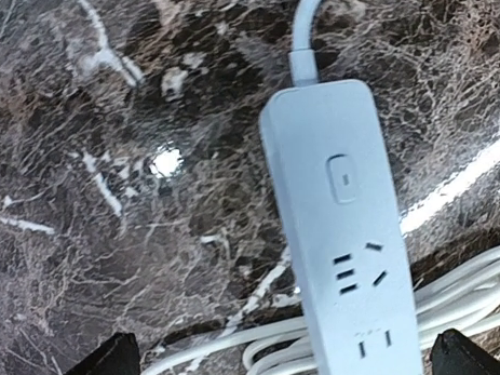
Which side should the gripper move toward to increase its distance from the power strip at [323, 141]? left
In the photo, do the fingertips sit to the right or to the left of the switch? left
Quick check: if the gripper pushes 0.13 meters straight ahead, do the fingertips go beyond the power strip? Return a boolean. true
